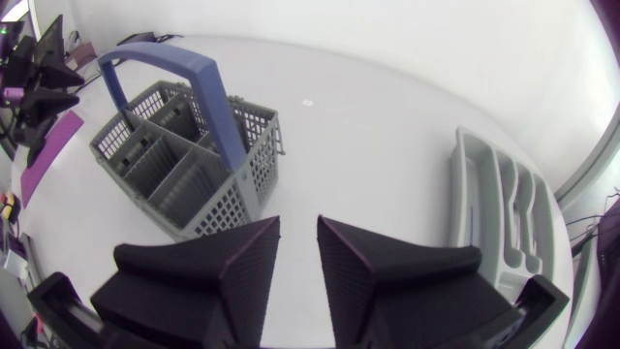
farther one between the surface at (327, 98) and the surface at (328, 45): the surface at (328, 45)
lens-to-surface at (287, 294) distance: 8.4 inches
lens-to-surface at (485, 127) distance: 16.6 inches
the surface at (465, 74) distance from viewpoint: 17.5 inches
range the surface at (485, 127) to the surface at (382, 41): 14.4 inches
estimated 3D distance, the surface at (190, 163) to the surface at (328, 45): 21.6 inches
